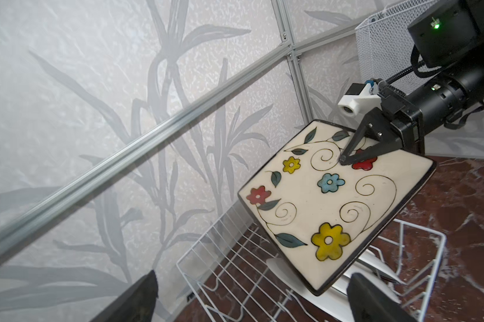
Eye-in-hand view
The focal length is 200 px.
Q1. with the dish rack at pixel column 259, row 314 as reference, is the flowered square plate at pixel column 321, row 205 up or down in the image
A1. up

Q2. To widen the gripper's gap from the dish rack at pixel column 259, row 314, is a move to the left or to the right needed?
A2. left

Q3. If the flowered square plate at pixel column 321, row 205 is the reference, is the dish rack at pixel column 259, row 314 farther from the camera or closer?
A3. farther

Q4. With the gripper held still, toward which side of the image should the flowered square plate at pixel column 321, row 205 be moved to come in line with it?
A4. left

